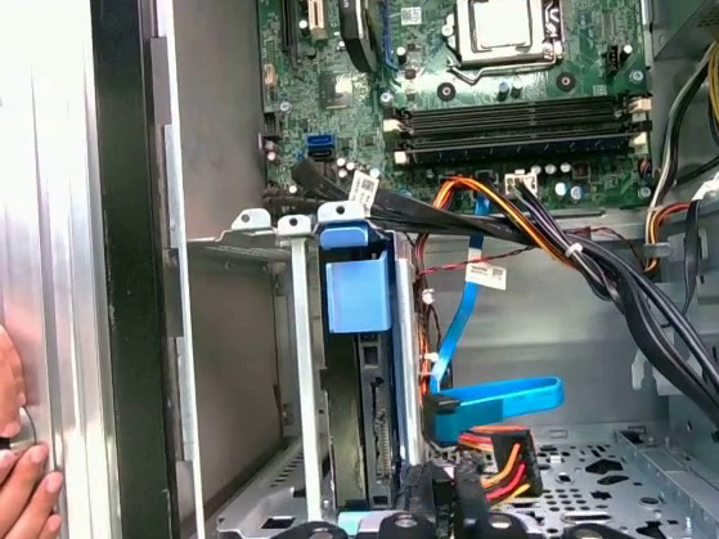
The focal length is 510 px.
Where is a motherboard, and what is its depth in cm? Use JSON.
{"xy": [409, 79], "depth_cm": 32.5}
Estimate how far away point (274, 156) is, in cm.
32.3
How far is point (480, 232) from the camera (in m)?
0.271
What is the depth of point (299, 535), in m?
0.108
